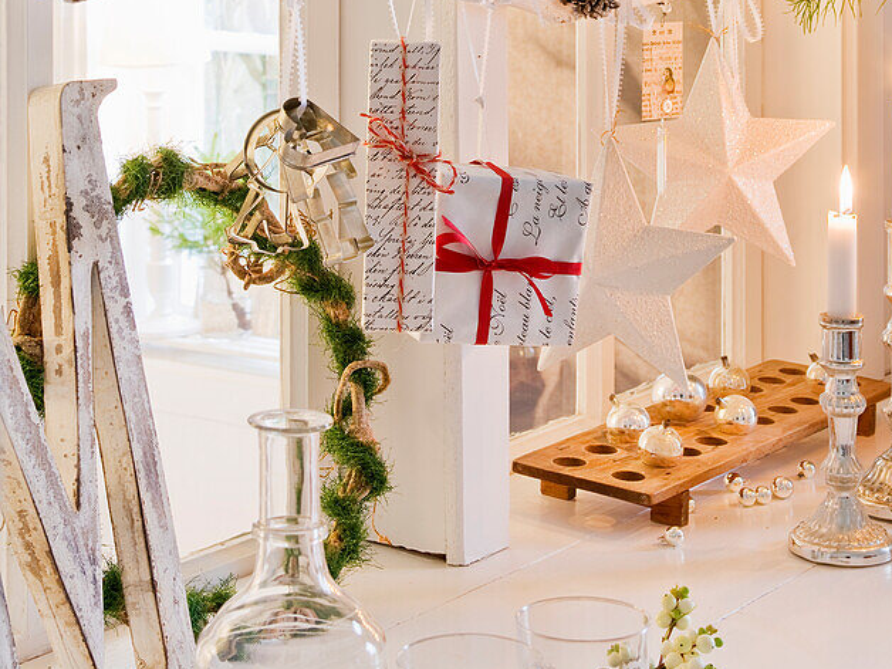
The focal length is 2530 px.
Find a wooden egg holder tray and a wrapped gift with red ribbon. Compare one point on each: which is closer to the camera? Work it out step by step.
Wooden egg holder tray: pixel (700, 446), depth: about 198.8 cm
Wrapped gift with red ribbon: pixel (510, 257), depth: about 165.1 cm
Depths: 165.1 < 198.8
Answer: wrapped gift with red ribbon
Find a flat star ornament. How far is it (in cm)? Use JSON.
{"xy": [634, 272], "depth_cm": 172.9}
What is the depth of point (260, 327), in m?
1.838
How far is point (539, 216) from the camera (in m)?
1.654
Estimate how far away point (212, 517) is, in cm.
179.2
